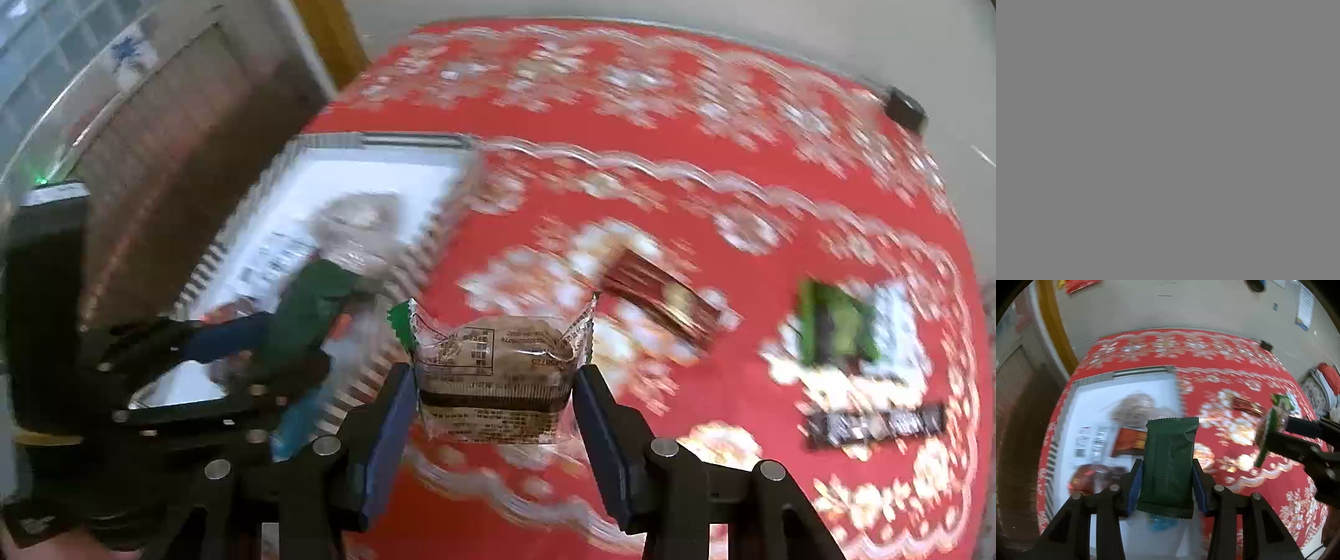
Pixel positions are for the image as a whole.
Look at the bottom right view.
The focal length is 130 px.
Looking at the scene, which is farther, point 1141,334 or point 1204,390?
point 1141,334

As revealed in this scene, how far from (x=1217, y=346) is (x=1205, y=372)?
0.187 metres

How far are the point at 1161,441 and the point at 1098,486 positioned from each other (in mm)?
98

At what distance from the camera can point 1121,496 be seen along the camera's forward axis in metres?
0.071

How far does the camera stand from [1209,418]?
225 millimetres

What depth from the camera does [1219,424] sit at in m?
0.220

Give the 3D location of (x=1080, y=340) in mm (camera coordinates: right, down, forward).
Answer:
(-405, -413, 422)

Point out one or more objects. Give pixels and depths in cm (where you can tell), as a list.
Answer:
- dark red pack (1092, 478): 13.5 cm
- orange-red packet (1130, 440): 17.2 cm
- clear bag (1136, 409)
- dark green snack packet (1169, 465): 10.9 cm
- white basket (1125, 381): 25.5 cm

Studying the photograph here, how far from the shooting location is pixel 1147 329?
43.9cm

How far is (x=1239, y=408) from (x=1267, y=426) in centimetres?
15.7

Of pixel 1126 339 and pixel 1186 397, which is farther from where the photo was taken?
pixel 1126 339

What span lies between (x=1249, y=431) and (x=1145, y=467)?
0.205m

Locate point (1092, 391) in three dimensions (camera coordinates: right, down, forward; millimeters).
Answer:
(-163, -81, 254)

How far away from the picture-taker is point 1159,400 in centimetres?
24.0

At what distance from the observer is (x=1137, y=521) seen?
14.5cm

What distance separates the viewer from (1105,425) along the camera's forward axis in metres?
0.214

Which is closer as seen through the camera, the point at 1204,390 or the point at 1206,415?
the point at 1206,415

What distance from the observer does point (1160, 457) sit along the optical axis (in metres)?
0.113
